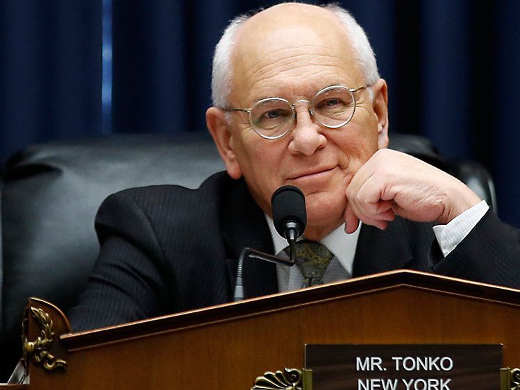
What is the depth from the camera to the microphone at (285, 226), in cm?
370.6
